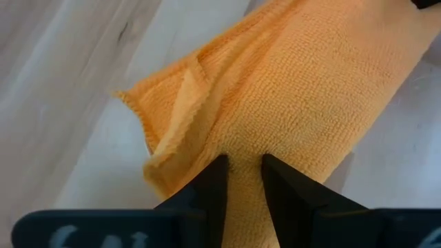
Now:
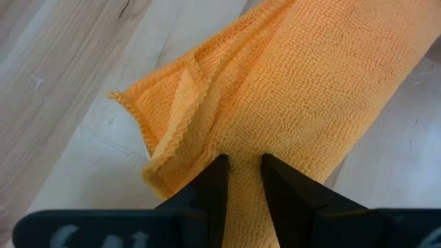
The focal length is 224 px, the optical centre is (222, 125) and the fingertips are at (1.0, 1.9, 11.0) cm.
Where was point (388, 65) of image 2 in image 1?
[386, 69]
